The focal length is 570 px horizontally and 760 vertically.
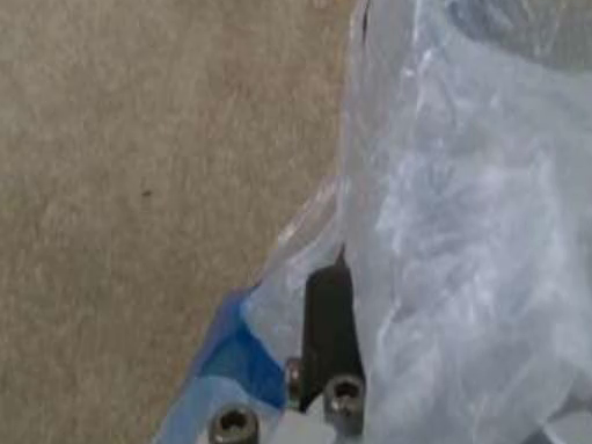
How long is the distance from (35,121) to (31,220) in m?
0.069

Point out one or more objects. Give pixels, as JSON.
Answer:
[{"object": "bag", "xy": [472, 187]}]

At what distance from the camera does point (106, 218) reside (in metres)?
0.427

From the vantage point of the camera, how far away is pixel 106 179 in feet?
1.446

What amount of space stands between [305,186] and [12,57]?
0.246 meters

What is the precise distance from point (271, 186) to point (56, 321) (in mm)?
179

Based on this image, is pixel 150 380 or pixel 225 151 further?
pixel 225 151

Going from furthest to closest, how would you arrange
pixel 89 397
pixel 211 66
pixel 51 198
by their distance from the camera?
pixel 211 66, pixel 51 198, pixel 89 397

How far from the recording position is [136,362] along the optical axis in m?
0.384

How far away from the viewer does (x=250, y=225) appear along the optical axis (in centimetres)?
44.9

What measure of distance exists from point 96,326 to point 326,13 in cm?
32.4

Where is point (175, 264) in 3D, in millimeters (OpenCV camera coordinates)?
(-87, 24, 421)

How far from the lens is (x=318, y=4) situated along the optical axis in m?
0.578

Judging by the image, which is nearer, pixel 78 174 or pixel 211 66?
pixel 78 174

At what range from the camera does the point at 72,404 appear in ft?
1.196

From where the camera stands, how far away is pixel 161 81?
493mm

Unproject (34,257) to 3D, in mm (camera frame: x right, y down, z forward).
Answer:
(-180, 19, 402)

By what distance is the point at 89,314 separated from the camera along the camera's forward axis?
0.392m
